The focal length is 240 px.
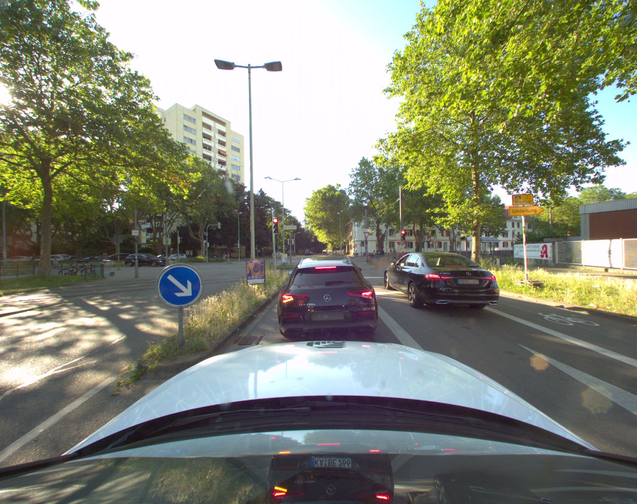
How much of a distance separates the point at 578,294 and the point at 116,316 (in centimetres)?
1293

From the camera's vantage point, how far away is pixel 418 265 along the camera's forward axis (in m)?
6.38

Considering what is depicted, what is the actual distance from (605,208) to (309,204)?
53.5 meters

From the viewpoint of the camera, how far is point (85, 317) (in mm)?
6251

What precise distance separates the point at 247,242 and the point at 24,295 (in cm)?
4754

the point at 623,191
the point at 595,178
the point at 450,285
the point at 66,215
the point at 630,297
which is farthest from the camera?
the point at 623,191

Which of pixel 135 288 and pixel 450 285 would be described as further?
pixel 135 288

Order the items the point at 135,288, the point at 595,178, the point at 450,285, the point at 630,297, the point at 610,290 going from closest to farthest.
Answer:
the point at 450,285 → the point at 630,297 → the point at 610,290 → the point at 135,288 → the point at 595,178

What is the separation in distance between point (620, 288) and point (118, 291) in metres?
17.6

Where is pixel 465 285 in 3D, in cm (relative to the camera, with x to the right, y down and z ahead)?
(318, 76, 532)

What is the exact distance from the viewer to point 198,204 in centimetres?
3668

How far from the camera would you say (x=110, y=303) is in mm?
7992

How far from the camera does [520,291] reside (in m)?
8.06

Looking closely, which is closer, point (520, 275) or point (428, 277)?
point (428, 277)

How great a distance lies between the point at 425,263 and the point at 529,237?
86.3ft

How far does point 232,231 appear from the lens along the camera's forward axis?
177 feet

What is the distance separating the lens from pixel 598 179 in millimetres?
12030

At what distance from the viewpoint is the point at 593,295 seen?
6.27 m

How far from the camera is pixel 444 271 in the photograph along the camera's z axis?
17.7 feet

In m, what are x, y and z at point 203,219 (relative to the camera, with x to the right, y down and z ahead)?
(-22.72, -5.89, 45.44)

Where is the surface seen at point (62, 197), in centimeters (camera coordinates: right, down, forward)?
(-1840, -371, 1685)

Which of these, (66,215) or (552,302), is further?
(66,215)

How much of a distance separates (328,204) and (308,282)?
59.7m
